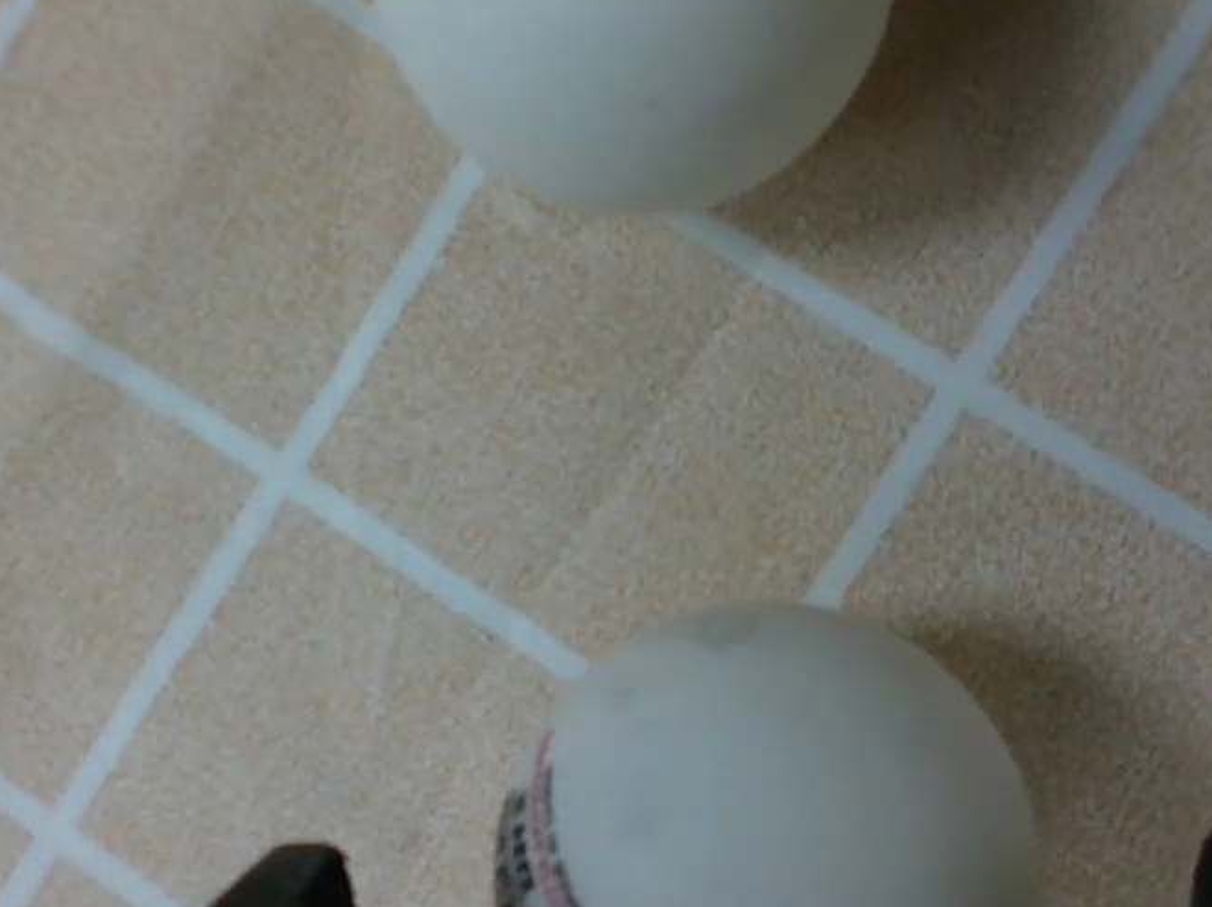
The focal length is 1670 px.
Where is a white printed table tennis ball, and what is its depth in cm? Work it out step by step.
Position in the image: (768, 815)
Edge pixels: (497, 897), (1033, 867)
Size in pixels = √((1033 - 497)² + (897 - 867)²) = 537 px
Actual size ≈ 3.7 cm
Distance = focal length · actual size / size in pixels = 1670 · 3.7 / 537 = 11.5 cm
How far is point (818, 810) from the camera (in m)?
0.108
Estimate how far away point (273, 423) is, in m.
0.153
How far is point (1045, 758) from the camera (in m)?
0.141
